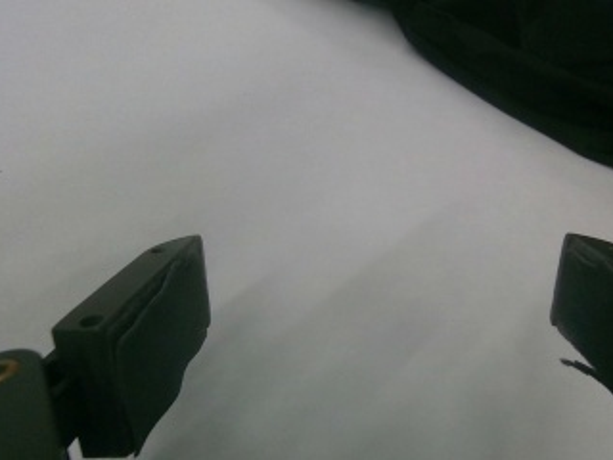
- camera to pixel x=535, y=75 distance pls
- 19 cm.
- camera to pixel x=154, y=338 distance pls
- 7 cm.
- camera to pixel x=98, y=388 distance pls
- 6 cm.
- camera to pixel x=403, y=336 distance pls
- 12 cm.
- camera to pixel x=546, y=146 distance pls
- 17 cm.
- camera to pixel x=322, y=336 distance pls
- 12 cm.
